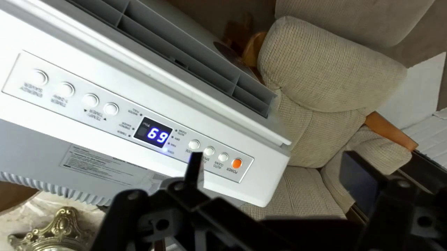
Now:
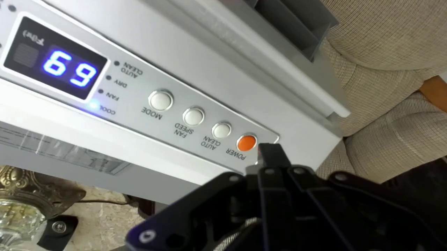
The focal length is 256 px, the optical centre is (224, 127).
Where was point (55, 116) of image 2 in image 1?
[148, 157]
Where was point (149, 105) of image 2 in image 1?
[189, 147]
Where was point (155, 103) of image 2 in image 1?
[191, 146]
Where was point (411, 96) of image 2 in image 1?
[360, 128]
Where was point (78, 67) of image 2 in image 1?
[161, 134]
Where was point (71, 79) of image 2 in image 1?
[157, 139]
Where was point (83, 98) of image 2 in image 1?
[161, 147]
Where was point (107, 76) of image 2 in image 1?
[171, 136]
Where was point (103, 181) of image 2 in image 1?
hidden
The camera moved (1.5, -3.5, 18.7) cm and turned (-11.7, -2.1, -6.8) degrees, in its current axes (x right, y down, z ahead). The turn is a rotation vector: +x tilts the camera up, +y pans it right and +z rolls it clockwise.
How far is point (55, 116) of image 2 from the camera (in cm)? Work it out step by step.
Match in image 1: (148, 157)
Lens distortion: small
Without the rotation = (148, 157) rotated by (11.7, 2.1, 6.8) degrees = (158, 96)
Shift in x = 158 - 55 = 103 px
Pixels from centre = 158 - 224 = -66 px
Depth = (focal length * move right - pixels from centre * move ahead) / shift = (256 * 1.5 - (-66) * 18.7) / 103 = (384 - (-1234.2)) / 103 = 1618.2 / 103 = 15.7 cm
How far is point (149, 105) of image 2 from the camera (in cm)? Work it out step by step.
Match in image 1: (189, 147)
Lens distortion: small
Without the rotation = (189, 147) rotated by (11.7, 2.1, 6.8) degrees = (199, 91)
Shift in x = 199 - 149 = 50 px
Pixels from centre = 199 - 224 = -25 px
Depth = (focal length * move right - pixels from centre * move ahead) / shift = (256 * 1.5 - (-25) * 18.7) / 50 = (384 - (-467.5)) / 50 = 851.5 / 50 = 17.0 cm
